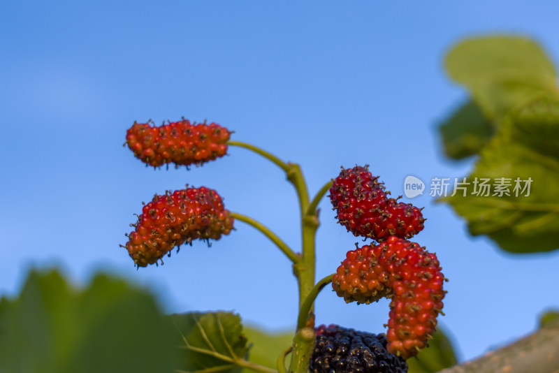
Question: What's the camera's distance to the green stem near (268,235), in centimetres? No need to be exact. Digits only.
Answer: 23

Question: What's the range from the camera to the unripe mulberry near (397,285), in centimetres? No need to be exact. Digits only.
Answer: 19

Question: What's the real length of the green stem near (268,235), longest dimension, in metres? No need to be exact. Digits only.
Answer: 0.02

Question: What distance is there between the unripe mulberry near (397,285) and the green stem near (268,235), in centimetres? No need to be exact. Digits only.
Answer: 5

